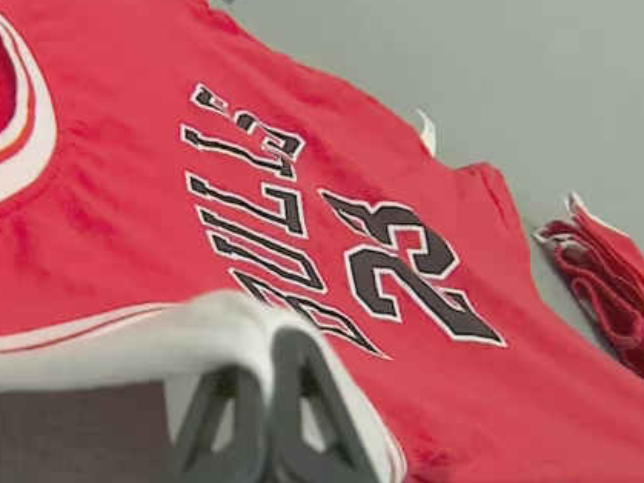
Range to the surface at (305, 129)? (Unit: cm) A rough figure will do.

The surface at (305, 129) sits about 41 cm away.

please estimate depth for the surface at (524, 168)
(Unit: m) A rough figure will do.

That's 1.14 m.

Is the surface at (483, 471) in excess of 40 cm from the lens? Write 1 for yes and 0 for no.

0

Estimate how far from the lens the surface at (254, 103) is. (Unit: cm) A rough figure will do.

40 cm, roughly.

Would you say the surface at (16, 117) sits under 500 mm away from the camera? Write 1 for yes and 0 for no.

1

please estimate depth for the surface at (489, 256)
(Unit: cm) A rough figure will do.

Maybe 47 cm.

